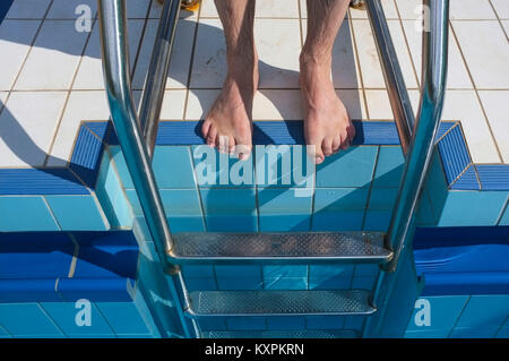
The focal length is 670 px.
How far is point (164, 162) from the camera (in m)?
1.670
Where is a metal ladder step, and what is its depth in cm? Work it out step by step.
Position in the image: (282, 248)
Edges: (171, 250), (388, 250)
Apparent size = 388 - 171 = 217 px
Actual size ≈ 47.0 cm
Distance = focal length × actual size / apparent size = 670 × 47.0 / 217 = 145.1 cm
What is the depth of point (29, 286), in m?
1.620
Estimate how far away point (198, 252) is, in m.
1.446
